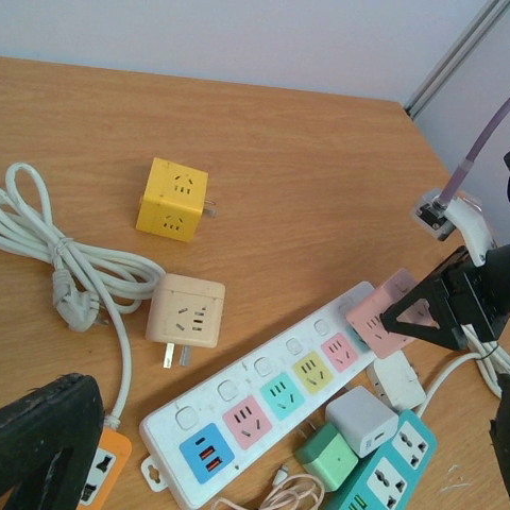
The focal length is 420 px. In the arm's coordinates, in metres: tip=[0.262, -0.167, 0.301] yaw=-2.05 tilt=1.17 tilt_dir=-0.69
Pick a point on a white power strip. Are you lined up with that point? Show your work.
White power strip: pixel (216, 429)
Where the gripper would land, going straight down: below the picture
Gap right in the picture ≈ 0.055 m
Gap up in the picture ≈ 0.063 m
Picture right, in the arm's axes = (cos(yaw), sin(yaw)) = (cos(-2.05), sin(-2.05)) = (-0.461, -0.887)
Picture up, in the arm's axes = (-sin(yaw), cos(yaw)) = (0.887, -0.461)
Move = gap right * picture right + gap up * picture up = 0.055 * (-0.461, -0.887) + 0.063 * (0.887, -0.461) = (0.031, -0.078) m
New position = tip + move = (0.262, -0.167) + (0.031, -0.078) = (0.293, -0.245) m
Distance to move = sqrt(0.031^2 + (-0.078)^2) = 0.084 m
Lined up (within 0.02 m)? 0.084 >= 0.02, so no
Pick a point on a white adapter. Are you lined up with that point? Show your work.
White adapter: pixel (362, 419)
Where the gripper would land, going straight down: below the picture
Gap right in the picture ≈ 0.193 m
Gap up in the picture ≈ 0.089 m
Picture right, in the arm's axes = (cos(yaw), sin(yaw)) = (cos(-2.05), sin(-2.05)) = (-0.461, -0.887)
Picture up, in the arm's axes = (-sin(yaw), cos(yaw)) = (0.887, -0.461)
Move = gap right * picture right + gap up * picture up = 0.193 * (-0.461, -0.887) + 0.089 * (0.887, -0.461) = (-0.010, -0.212) m
New position = tip + move = (0.262, -0.167) + (-0.010, -0.212) = (0.252, -0.379) m
Distance to move = sqrt((-0.010)^2 + (-0.212)^2) = 0.212 m
Lined up (within 0.02 m)? 0.212 >= 0.02, so no
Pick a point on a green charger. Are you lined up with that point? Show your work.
Green charger: pixel (327, 457)
Where the gripper would land, going straight down: below the picture
Gap right in the picture ≈ 0.162 m
Gap up in the picture ≈ 0.055 m
Picture right, in the arm's axes = (cos(yaw), sin(yaw)) = (cos(-2.05), sin(-2.05)) = (-0.461, -0.887)
Picture up, in the arm's axes = (-sin(yaw), cos(yaw)) = (0.887, -0.461)
Move = gap right * picture right + gap up * picture up = 0.162 * (-0.461, -0.887) + 0.055 * (0.887, -0.461) = (-0.026, -0.169) m
New position = tip + move = (0.262, -0.167) + (-0.026, -0.169) = (0.236, -0.336) m
Distance to move = sqrt((-0.026)^2 + (-0.169)^2) = 0.171 m
Lined up (within 0.02 m)? 0.171 >= 0.02, so no
